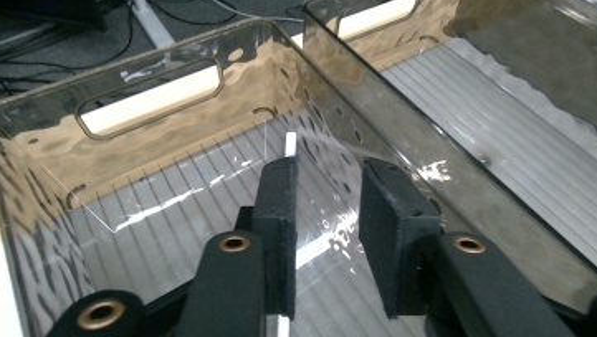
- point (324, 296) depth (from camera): 8 inches
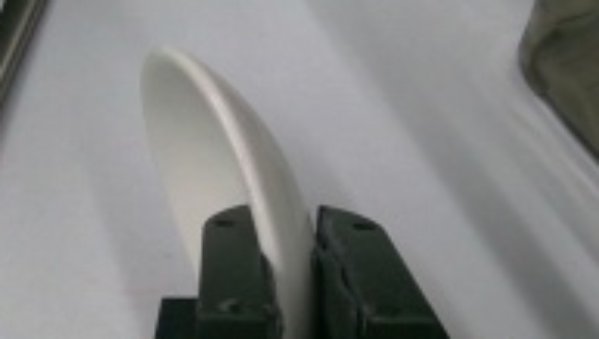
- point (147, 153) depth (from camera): 6 inches
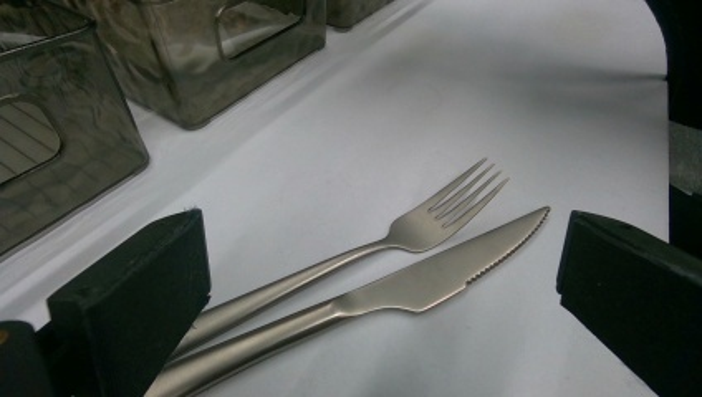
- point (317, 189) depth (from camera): 8 inches
